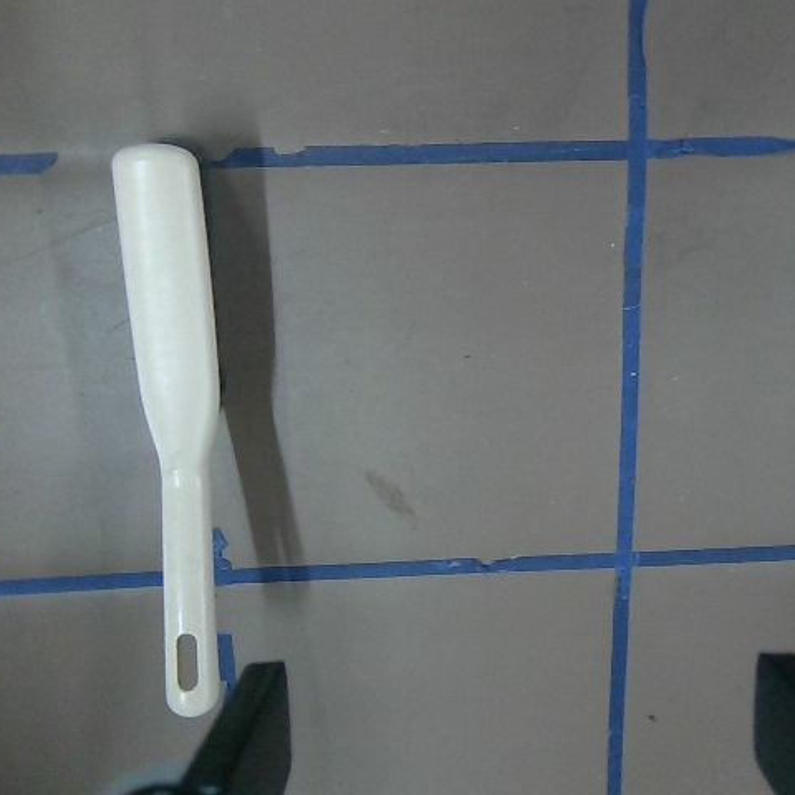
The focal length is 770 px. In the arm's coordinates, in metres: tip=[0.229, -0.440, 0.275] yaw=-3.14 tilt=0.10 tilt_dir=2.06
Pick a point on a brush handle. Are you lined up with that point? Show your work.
Brush handle: at (154, 174)
Going straight down, the gripper lands at: (457, 402)
Error right in the picture ~ -0.138 m
Error up in the picture ~ 0.122 m
Picture right, in the arm's axes = (cos(yaw), sin(yaw)) = (cos(-3.14), sin(-3.14)) = (-1.000, -0.002)
Picture up, in the arm's axes = (-sin(yaw), cos(yaw)) = (0.002, -1.000)
Move = error right * picture right + error up * picture up = -0.138 * (-1.000, -0.002) + 0.122 * (0.002, -1.000) = (0.138, -0.122) m
Goal = tip + move = (0.229, -0.440) + (0.138, -0.122) = (0.367, -0.562) m
Length of the move = sqrt(0.138**2 + (-0.122)**2) = 0.184 m
Lined up (within 0.02 m)? 0.184 >= 0.02, so no
